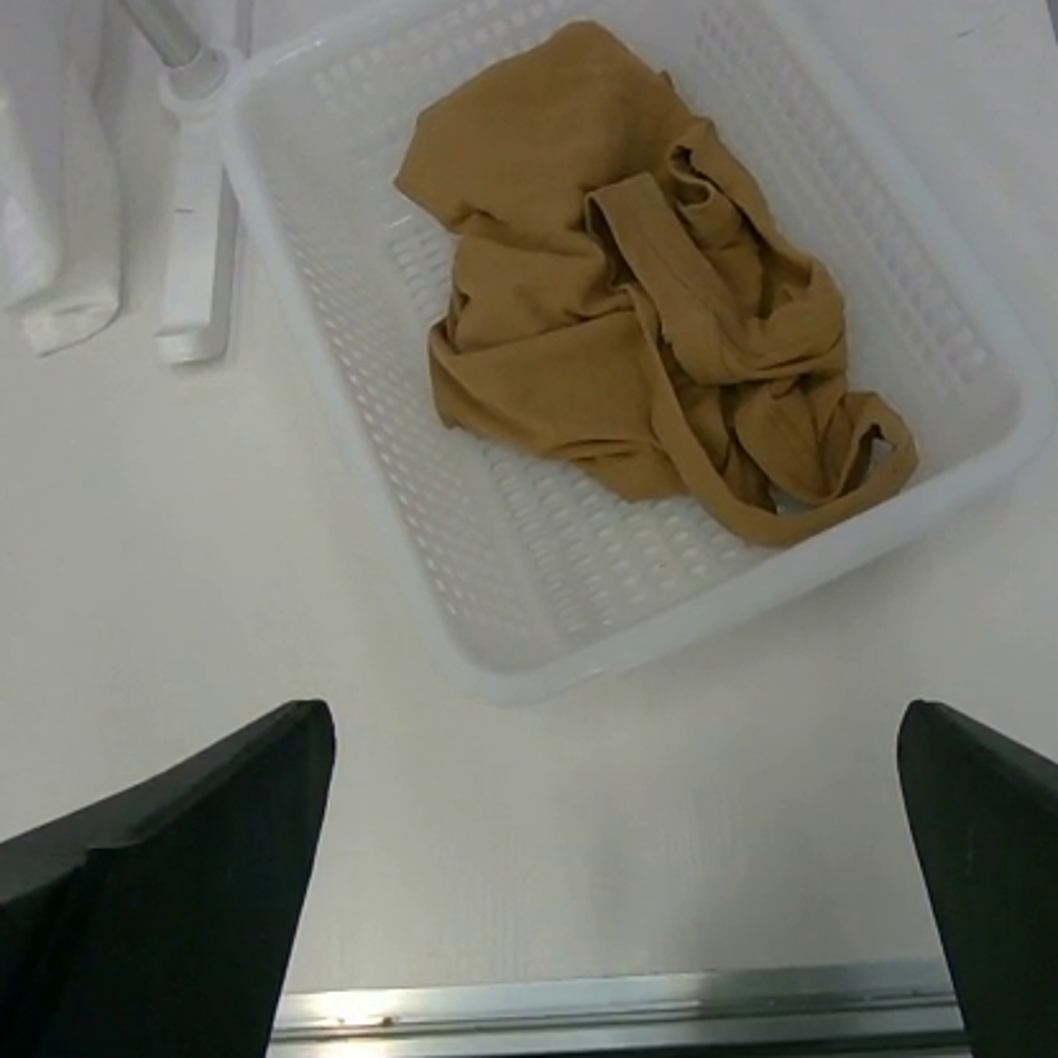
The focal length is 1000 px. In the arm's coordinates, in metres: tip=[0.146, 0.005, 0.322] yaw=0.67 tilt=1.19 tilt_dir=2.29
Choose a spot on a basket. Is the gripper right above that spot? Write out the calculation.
Basket: pixel (548, 581)
Going straight down, the gripper lands at: (709, 850)
Gap right in the picture ≈ -0.074 m
Gap up in the picture ≈ 0.129 m
Picture right, in the arm's axes = (cos(yaw), sin(yaw)) = (cos(0.67), sin(0.67)) = (0.784, 0.621)
Picture up, in the arm's axes = (-sin(yaw), cos(yaw)) = (-0.621, 0.784)
Move = gap right * picture right + gap up * picture up = -0.074 * (0.784, 0.621) + 0.129 * (-0.621, 0.784) = (-0.138, 0.055) m
New position = tip + move = (0.146, 0.005) + (-0.138, 0.055) = (0.008, 0.060) m
Distance to move = sqrt((-0.138)^2 + 0.055^2) = 0.149 m
Lined up (within 0.02 m)? 0.149 >= 0.02, so no
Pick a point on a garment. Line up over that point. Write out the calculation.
Garment: pixel (640, 336)
Going straight down, the gripper lands at: (709, 850)
Gap right in the picture ≈ -0.023 m
Gap up in the picture ≈ 0.237 m
Picture right, in the arm's axes = (cos(yaw), sin(yaw)) = (cos(0.67), sin(0.67)) = (0.784, 0.621)
Picture up, in the arm's axes = (-sin(yaw), cos(yaw)) = (-0.621, 0.784)
Move = gap right * picture right + gap up * picture up = -0.023 * (0.784, 0.621) + 0.237 * (-0.621, 0.784) = (-0.165, 0.172) m
New position = tip + move = (0.146, 0.005) + (-0.165, 0.172) = (-0.019, 0.177) m
Distance to move = sqrt((-0.165)^2 + 0.172^2) = 0.238 m
Lined up before moving (within 0.02 m)? 0.238 >= 0.02, so no
